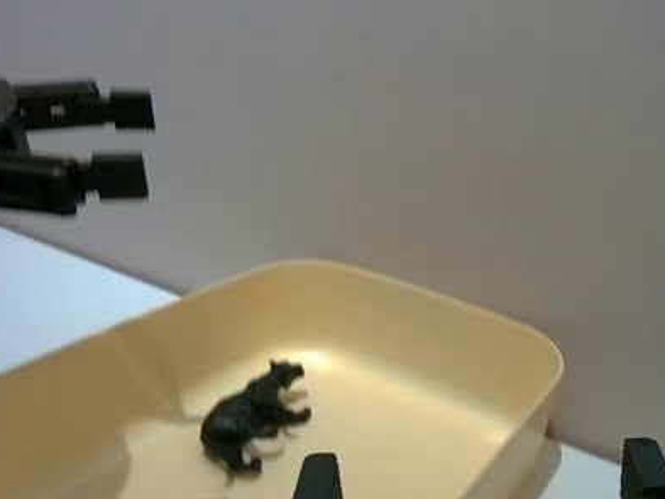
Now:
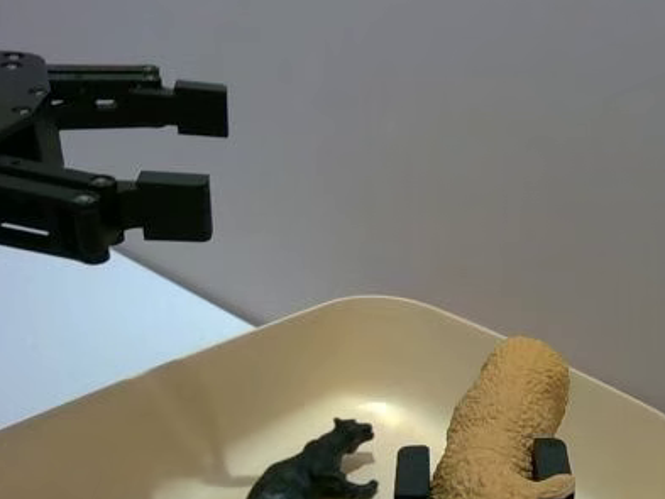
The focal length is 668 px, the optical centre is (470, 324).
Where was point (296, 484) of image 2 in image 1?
[242, 412]
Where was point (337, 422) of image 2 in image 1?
[272, 364]
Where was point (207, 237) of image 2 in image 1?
[145, 195]
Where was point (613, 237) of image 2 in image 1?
[476, 190]
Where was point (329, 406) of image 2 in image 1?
[265, 353]
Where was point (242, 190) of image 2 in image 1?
[175, 184]
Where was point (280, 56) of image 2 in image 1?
[195, 66]
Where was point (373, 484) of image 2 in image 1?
[306, 412]
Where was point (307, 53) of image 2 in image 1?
[217, 62]
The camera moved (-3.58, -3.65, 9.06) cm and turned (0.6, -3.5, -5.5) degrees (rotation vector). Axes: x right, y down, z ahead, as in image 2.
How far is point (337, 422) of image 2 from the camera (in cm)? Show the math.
Match in image 1: (272, 364)
Lens distortion: small
Without the rotation = (272, 364) rotated by (-0.6, 3.5, 5.5) degrees = (312, 353)
Shift in y = 353 − 422 = -69 px
Pixels from centre = 353 − 324 = 29 px
Depth = (focal length × move down − pixels from centre × move ahead) / shift = (668 × (-3.65) − 29 × 9.06) / (-69) = (-2438.2 − 262.74) / (-69) = -2700.94 / (-69) = 39.1 cm
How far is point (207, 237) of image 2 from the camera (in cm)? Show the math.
Match in image 1: (145, 195)
Lens distortion: small
Without the rotation = (145, 195) rotated by (-0.6, 3.5, 5.5) degrees = (208, 178)
Shift in y = 178 − 237 = -59 px
Pixels from centre = 178 − 324 = -146 px
Depth = (focal length × move down − pixels from centre × move ahead) / shift = (668 × (-3.65) − (-146) × 9.06) / (-59) = (-2438.2 − (-1322.76)) / (-59) = -1115.44 / (-59) = 18.9 cm
